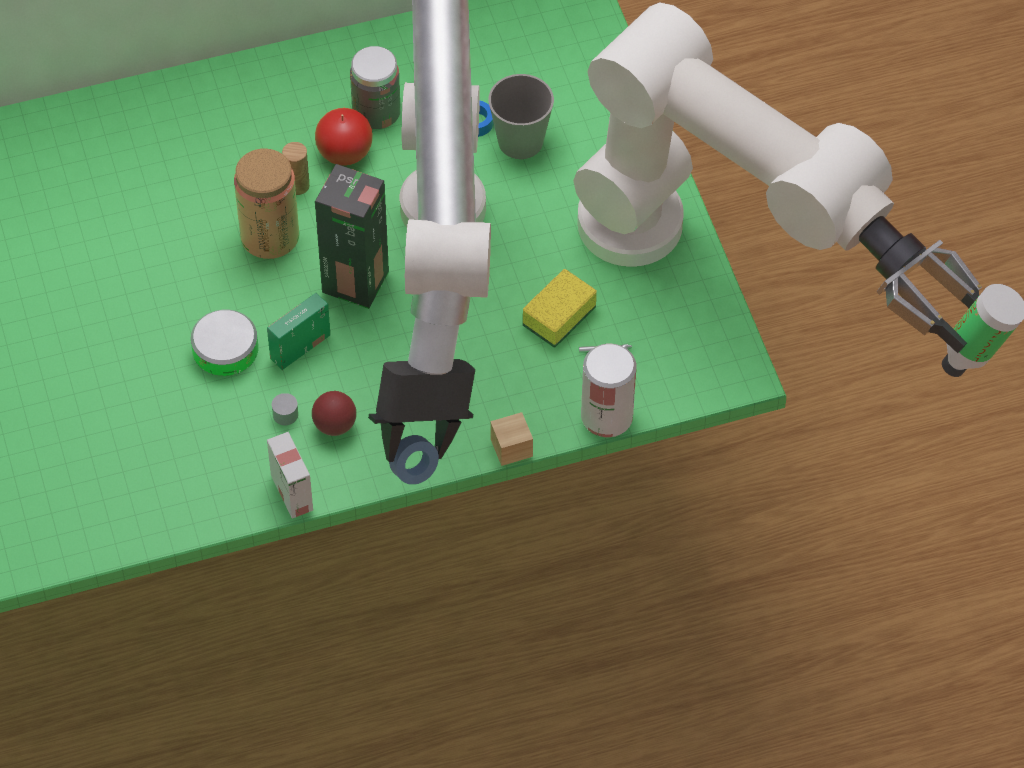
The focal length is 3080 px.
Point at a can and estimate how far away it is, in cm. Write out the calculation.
Location: (224, 342)
Edge pixels: (219, 310), (229, 375)
Size in the image = sqrt((229 - 219)**2 + (375 - 310)**2) = 66 px
Real size ~ 8.9 cm
Depth = focal length * real size / size in the image = 3080 * 8.9 / 66 = 415.3 cm
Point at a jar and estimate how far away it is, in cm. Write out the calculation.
Location: (376, 86)
Edge pixels: (373, 46), (376, 128)
Size in the image = sqrt((376 - 373)**2 + (128 - 46)**2) = 82 px
Real size ~ 11.3 cm
Depth = focal length * real size / size in the image = 3080 * 11.3 / 82 = 424.4 cm
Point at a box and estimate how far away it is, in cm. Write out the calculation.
Location: (352, 236)
Edge pixels: (318, 238), (386, 234)
Size in the image = sqrt((386 - 318)**2 + (238 - 234)**2) = 68 px
Real size ~ 9.0 cm
Depth = focal length * real size / size in the image = 3080 * 9.0 / 68 = 407.6 cm
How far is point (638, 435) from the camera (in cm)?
388.9
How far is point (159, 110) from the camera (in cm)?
416.9
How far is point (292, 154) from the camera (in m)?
4.035
